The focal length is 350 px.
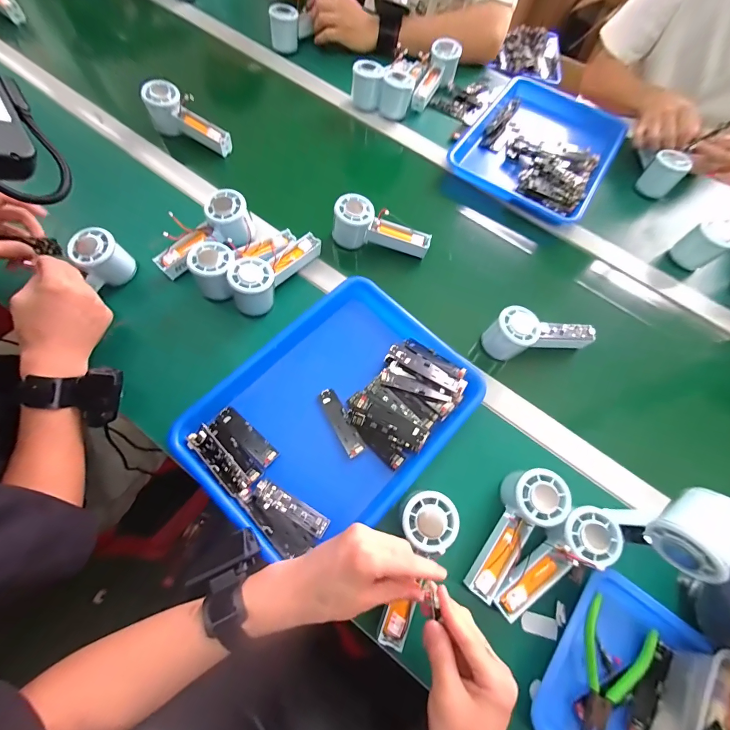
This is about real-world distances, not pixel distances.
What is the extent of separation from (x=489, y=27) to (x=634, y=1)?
27.5cm

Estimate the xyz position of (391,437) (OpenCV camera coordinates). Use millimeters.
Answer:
(33, 89, 428)

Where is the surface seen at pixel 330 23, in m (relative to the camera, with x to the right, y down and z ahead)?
(-0.073, -0.713, 0.732)

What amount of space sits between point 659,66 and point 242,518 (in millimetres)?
1157

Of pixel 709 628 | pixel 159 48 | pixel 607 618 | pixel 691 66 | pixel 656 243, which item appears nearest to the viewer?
pixel 709 628

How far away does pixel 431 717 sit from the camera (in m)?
0.287

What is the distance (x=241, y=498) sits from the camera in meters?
0.396

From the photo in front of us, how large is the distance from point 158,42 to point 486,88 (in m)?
1.176

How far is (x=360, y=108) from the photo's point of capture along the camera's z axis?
699 millimetres

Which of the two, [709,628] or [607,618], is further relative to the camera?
[607,618]

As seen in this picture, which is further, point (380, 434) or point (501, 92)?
point (501, 92)

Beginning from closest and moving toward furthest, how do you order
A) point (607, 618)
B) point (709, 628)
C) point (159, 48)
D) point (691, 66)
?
1. point (709, 628)
2. point (607, 618)
3. point (691, 66)
4. point (159, 48)

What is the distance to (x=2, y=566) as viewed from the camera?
28.9 centimetres

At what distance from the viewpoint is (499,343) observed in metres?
0.490

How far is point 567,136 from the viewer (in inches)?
27.29

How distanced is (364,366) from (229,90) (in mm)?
1566

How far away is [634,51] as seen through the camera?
0.746 metres

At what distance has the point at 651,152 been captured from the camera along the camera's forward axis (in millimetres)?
643

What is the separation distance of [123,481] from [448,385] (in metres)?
0.530

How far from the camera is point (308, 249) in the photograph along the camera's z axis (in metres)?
0.520

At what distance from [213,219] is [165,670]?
0.508 m

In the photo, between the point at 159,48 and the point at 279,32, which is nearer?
the point at 279,32

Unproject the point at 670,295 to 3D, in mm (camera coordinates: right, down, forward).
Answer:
(520, -118, 595)
